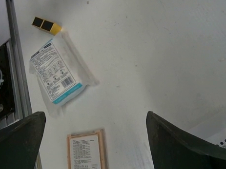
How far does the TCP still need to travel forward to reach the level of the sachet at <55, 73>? 160 millimetres
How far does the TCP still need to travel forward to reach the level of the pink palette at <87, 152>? 42 millimetres
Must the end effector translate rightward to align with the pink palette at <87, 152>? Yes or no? no
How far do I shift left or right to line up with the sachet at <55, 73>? left 79 millimetres
